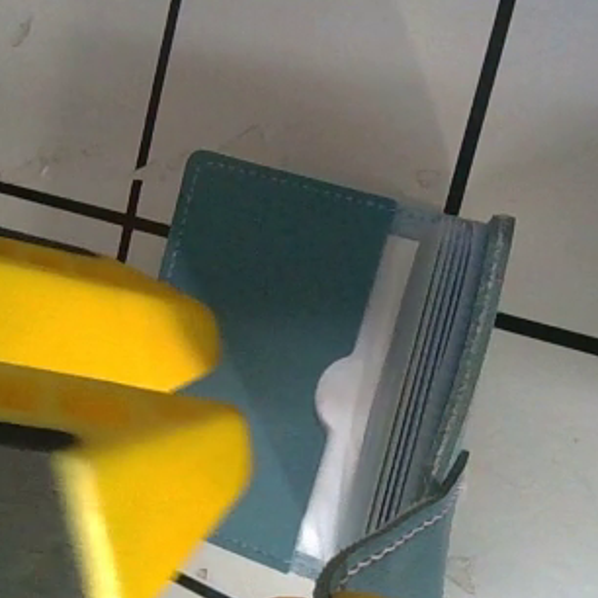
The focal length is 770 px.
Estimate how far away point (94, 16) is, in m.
0.243
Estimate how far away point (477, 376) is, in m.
0.189
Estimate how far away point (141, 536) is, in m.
0.114
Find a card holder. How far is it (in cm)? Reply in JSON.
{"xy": [350, 299], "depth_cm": 19.9}
